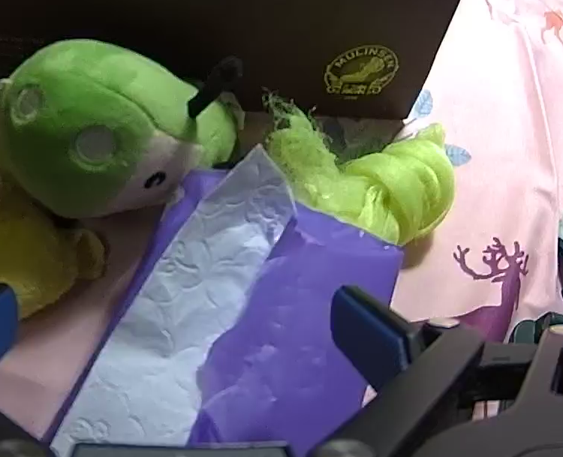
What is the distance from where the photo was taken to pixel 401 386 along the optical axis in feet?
0.28

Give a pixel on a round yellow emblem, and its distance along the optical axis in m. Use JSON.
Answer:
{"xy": [363, 74], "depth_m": 0.319}

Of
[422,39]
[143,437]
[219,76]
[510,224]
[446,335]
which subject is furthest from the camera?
[510,224]

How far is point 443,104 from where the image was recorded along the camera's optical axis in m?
0.38

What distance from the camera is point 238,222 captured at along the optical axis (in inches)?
8.52

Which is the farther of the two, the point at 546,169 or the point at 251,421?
the point at 546,169

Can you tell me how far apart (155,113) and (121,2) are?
0.07 m

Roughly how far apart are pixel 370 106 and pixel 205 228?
183mm

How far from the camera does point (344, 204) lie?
0.876 ft

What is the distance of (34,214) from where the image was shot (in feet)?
0.78

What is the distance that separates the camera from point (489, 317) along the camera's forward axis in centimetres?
28.8

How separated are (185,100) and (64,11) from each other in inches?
3.18

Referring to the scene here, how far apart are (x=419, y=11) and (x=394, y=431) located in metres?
0.26

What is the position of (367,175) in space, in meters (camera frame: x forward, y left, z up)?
(0.279, -0.043, 0.026)

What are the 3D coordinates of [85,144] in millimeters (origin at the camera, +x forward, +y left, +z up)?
(201, 74, 31)

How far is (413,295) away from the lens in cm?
30.5

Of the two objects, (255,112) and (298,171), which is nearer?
(298,171)

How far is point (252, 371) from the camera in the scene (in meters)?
0.20

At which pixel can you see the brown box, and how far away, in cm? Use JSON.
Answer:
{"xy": [167, 33], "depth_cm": 26.8}
